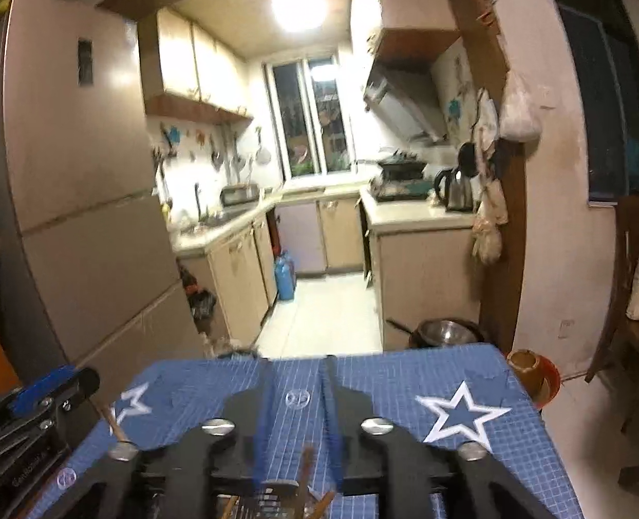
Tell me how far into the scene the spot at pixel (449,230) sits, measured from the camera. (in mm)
1325 mm
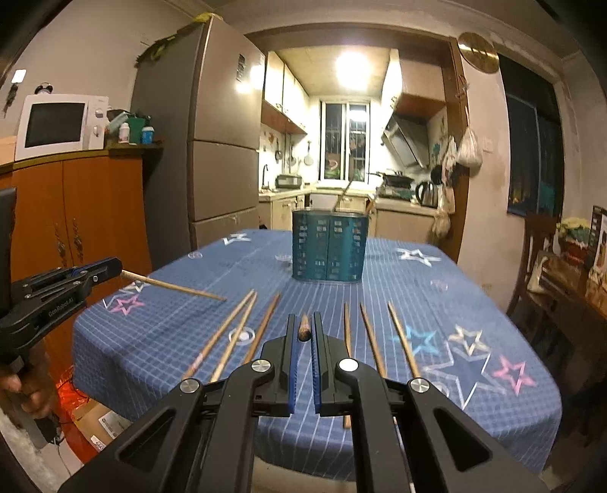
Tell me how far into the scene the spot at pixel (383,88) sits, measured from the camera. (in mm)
2399 mm
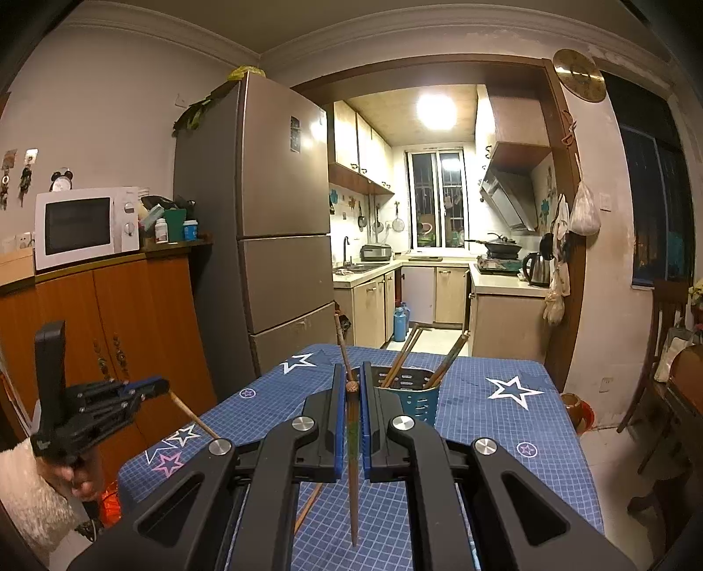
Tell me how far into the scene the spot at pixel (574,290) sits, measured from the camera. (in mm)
1023 mm
